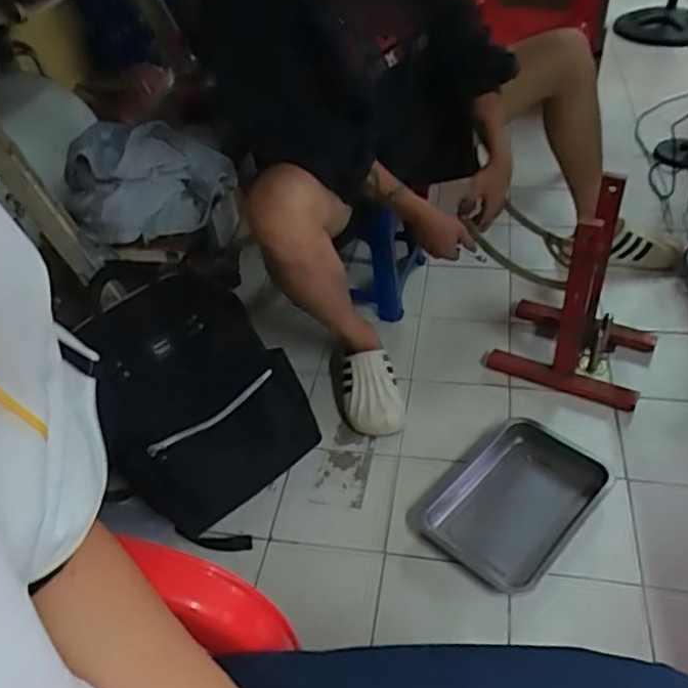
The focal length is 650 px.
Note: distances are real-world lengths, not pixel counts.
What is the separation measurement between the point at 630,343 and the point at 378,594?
709mm

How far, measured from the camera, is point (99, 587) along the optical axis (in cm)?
38.3

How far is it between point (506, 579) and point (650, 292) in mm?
761

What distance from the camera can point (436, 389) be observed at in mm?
1313

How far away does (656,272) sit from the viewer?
4.797ft

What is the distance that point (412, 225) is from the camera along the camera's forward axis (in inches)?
42.37

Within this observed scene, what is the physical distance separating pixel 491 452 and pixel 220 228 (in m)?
0.79

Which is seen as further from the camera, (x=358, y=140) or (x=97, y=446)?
(x=358, y=140)

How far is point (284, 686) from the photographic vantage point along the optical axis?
0.42 meters

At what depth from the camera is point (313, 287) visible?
3.335ft

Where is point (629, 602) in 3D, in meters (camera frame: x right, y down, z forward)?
(0.421, 0.382, 0.957)

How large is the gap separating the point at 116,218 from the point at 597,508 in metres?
0.88

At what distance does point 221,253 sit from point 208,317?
0.46 meters

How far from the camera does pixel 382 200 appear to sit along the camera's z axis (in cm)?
108.4

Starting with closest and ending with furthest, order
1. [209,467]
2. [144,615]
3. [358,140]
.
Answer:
[144,615] < [209,467] < [358,140]

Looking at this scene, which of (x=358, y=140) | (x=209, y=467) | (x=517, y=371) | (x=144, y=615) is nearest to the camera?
(x=144, y=615)

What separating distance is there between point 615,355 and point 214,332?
0.79 meters

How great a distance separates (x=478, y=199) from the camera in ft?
3.64

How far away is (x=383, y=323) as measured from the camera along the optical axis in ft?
4.70

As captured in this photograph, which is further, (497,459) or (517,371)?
(517,371)

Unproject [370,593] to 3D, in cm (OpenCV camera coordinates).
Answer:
(4.1, 39.3, 102.6)

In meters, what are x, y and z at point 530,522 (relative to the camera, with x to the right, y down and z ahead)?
(0.306, 0.292, 1.063)

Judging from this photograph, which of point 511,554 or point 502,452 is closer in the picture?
point 511,554
